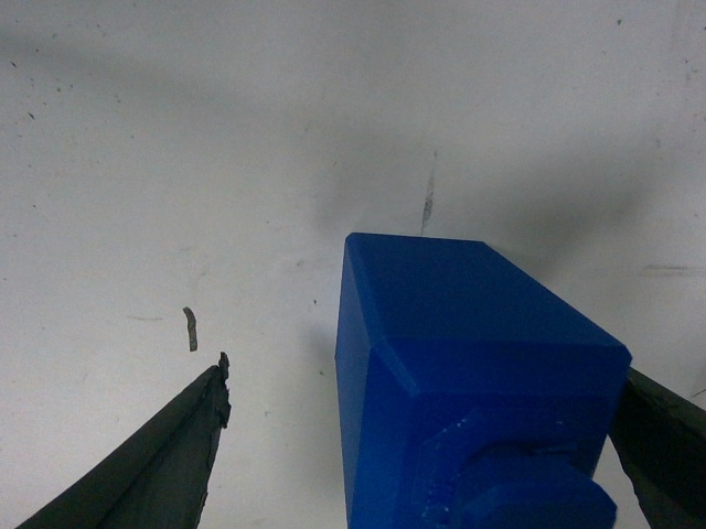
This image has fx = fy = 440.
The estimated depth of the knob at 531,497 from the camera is 6.3 cm.
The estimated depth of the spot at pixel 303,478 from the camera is 16.6 cm.
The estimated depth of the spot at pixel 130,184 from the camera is 12.5 cm.
